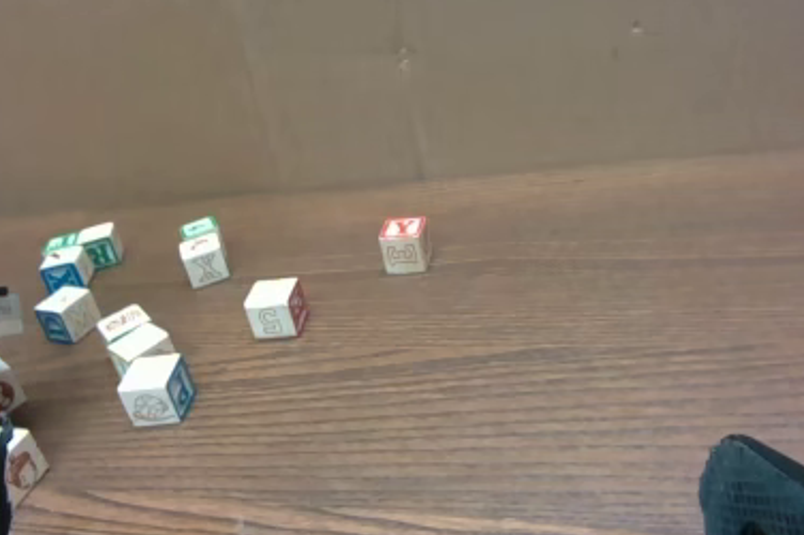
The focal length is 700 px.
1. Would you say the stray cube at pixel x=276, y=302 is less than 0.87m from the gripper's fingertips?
Yes
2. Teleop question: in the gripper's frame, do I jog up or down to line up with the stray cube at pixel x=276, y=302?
Down
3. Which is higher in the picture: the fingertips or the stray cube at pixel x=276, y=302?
The stray cube at pixel x=276, y=302
